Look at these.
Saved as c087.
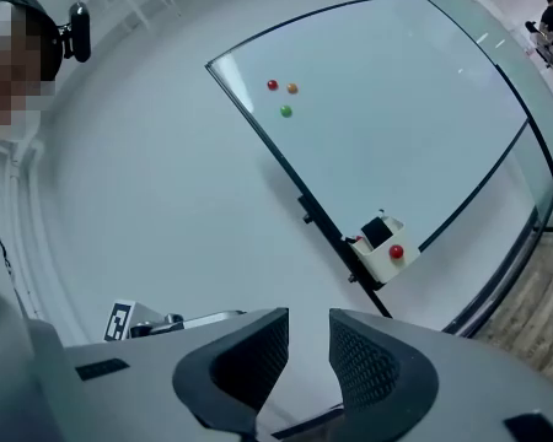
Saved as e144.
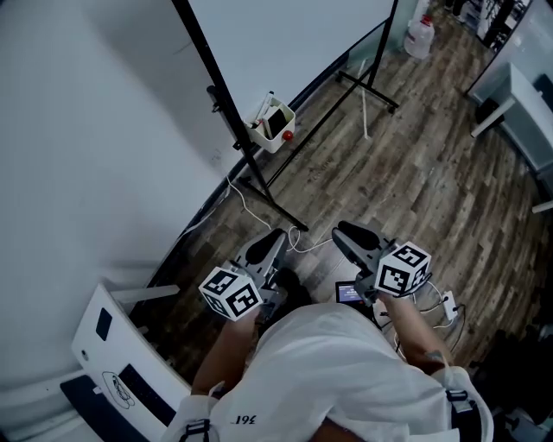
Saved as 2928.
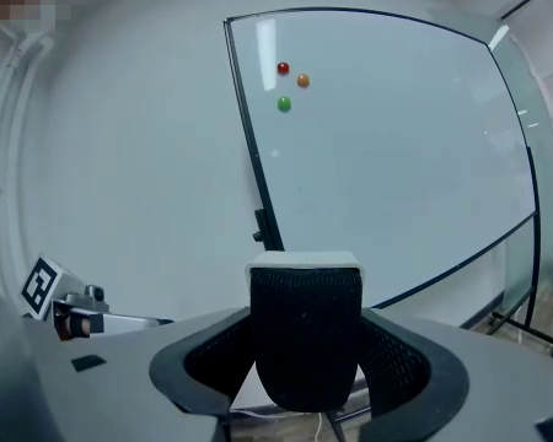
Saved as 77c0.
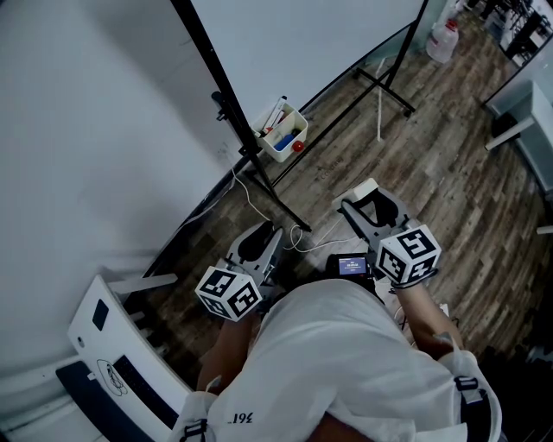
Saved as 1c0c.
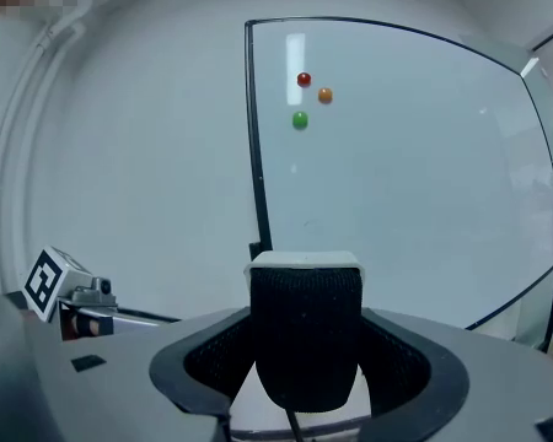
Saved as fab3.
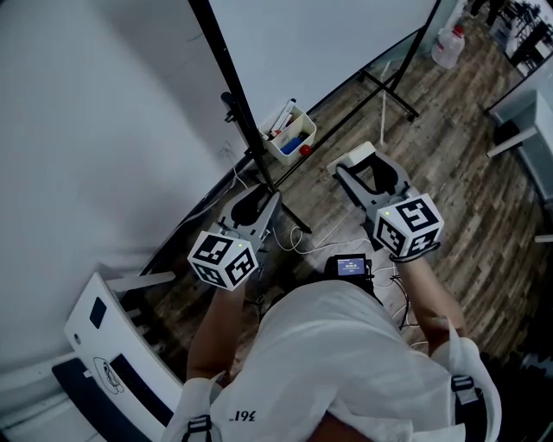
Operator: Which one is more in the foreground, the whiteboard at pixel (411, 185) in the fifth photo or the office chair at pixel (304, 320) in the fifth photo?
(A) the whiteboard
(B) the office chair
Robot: B
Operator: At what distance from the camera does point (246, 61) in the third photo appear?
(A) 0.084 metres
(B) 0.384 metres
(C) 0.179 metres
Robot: B
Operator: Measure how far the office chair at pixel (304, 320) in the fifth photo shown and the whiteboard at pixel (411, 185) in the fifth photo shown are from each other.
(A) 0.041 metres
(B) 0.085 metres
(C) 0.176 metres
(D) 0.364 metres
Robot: D
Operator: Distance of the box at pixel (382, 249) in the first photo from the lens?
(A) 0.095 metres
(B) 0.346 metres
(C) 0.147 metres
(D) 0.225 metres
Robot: B
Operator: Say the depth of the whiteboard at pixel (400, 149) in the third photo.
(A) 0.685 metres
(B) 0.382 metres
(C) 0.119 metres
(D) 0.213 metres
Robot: B
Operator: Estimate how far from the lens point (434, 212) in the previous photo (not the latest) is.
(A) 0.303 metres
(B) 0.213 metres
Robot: A
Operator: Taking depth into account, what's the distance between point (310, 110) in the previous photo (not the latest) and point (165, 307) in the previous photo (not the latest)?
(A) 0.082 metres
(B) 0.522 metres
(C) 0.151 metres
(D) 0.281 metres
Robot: B
